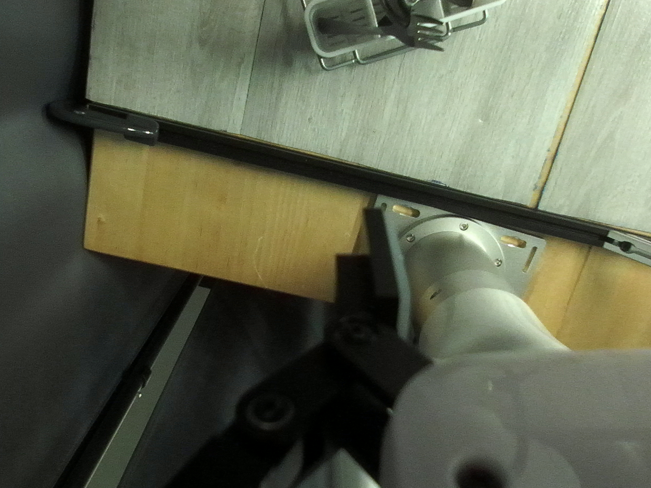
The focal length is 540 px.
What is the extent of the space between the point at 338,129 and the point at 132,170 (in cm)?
21.8

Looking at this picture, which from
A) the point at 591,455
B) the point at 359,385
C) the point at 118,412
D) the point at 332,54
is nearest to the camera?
the point at 591,455

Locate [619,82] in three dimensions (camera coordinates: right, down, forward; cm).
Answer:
(28.5, -15.6, 52.4)

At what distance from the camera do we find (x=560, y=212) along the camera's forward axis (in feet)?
1.87

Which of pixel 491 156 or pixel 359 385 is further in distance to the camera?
pixel 491 156

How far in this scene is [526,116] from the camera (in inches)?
21.14

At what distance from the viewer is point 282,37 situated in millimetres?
516

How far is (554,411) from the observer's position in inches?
2.87

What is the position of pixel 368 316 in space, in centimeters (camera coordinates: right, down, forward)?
(0.9, 1.5, 11.0)

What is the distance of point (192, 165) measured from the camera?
56.1 cm

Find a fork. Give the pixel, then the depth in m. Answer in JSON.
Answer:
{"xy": [421, 32], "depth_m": 0.392}

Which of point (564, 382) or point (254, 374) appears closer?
point (564, 382)

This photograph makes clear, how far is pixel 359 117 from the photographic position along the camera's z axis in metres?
0.54

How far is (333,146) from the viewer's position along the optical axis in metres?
0.55

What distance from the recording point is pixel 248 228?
1.912 ft

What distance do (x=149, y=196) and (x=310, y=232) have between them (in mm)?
175

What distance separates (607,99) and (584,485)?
0.55 m

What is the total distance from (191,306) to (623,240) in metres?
0.64

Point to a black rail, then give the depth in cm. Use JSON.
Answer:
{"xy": [276, 160], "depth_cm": 54.5}
